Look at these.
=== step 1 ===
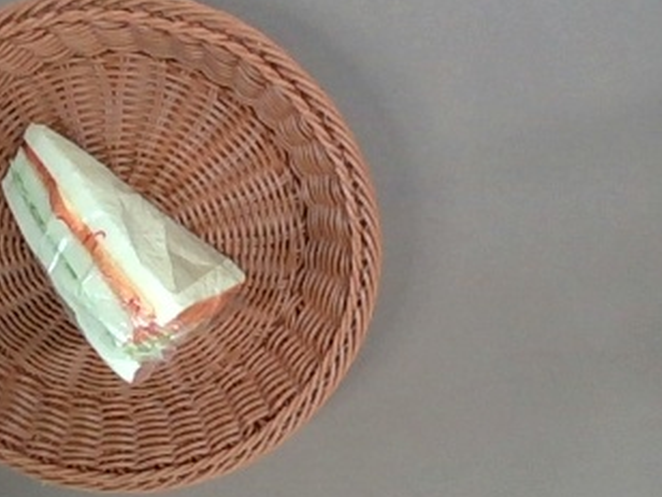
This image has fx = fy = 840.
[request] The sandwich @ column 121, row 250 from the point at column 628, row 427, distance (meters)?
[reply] 0.372
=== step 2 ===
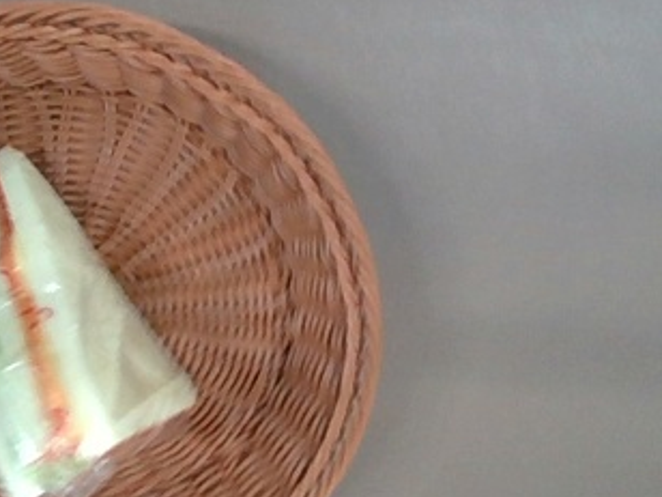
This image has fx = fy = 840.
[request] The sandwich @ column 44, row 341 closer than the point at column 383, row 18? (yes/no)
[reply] Yes
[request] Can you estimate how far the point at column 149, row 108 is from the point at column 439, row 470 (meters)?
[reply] 0.243
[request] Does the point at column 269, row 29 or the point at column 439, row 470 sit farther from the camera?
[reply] point at column 439, row 470
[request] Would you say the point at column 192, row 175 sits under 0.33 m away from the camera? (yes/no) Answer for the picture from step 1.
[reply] No
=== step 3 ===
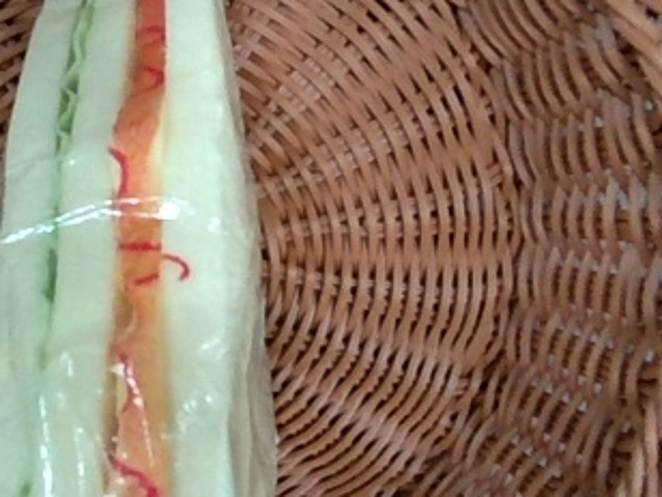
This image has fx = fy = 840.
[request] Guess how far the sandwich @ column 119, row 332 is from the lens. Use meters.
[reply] 0.152
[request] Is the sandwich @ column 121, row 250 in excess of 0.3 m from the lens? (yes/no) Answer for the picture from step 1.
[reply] Yes
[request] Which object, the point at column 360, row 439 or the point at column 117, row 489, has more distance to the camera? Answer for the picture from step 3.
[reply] point at column 360, row 439
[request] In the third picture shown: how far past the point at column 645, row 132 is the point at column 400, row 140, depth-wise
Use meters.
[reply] 0.035
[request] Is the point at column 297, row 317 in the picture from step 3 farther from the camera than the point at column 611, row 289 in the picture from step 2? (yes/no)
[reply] No
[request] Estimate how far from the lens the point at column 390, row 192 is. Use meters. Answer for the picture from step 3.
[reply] 0.239
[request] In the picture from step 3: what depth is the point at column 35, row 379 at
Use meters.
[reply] 0.148
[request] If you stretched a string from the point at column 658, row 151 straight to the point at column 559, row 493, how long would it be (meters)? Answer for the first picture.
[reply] 0.240
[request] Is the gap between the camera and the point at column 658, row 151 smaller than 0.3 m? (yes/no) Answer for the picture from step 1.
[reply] No
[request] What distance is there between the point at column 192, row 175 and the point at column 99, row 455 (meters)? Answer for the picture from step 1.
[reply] 0.181
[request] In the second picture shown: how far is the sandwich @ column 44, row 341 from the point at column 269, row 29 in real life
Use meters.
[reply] 0.177
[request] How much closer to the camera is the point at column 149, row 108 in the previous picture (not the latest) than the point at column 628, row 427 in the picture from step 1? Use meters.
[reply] 0.214
